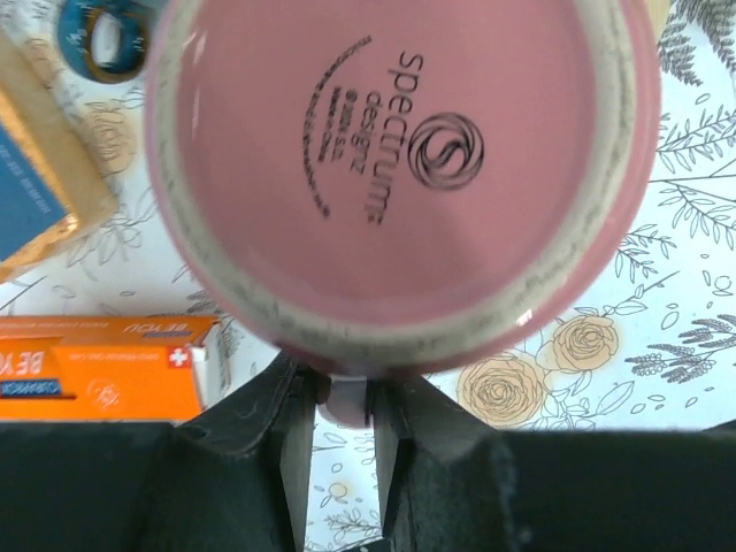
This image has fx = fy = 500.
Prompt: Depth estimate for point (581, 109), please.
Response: 3.4 inches from the camera.

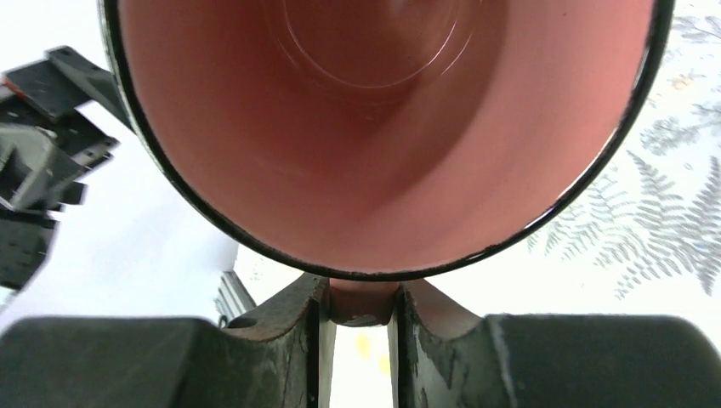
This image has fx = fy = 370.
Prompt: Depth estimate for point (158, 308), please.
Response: 31.7 inches from the camera.

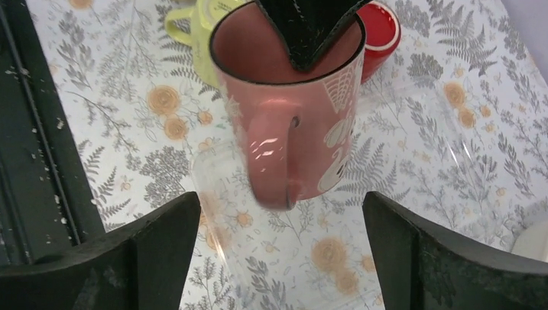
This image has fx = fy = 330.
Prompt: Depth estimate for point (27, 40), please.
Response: 16.5 inches from the camera.

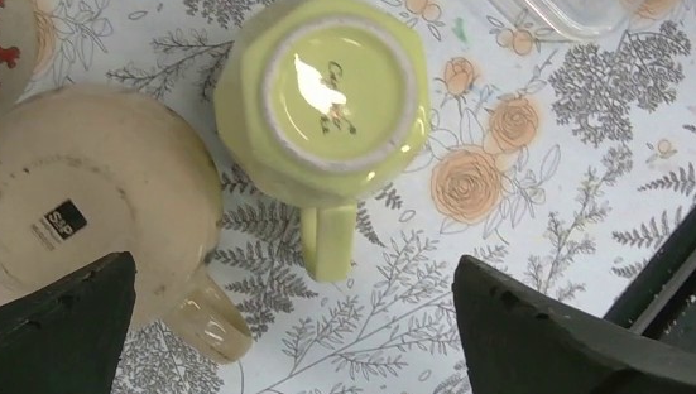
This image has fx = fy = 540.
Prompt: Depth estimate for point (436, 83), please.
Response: 11.3 inches from the camera.

